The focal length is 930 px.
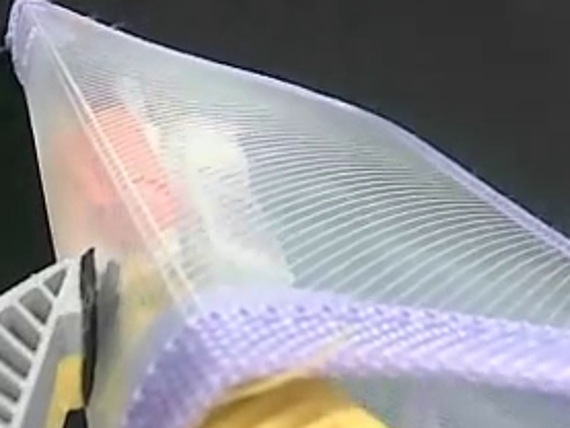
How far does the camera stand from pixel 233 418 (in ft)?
0.362

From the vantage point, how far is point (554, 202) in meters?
0.408

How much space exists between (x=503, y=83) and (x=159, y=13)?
0.161 metres

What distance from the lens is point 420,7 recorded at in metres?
0.388

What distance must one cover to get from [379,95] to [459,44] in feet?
0.174

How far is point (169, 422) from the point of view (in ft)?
0.356

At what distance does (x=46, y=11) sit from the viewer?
276 millimetres

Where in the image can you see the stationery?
[147, 180]

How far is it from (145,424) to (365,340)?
1.10 inches

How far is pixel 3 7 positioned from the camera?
0.945ft

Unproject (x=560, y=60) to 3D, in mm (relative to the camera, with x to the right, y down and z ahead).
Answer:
(123, -69, 428)

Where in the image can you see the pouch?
(383, 235)

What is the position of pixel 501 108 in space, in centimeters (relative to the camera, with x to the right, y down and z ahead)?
(9.1, -4.5, 40.2)

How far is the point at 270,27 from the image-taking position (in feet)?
1.132

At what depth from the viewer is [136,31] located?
313 millimetres

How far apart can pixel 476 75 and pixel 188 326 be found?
30.8 centimetres
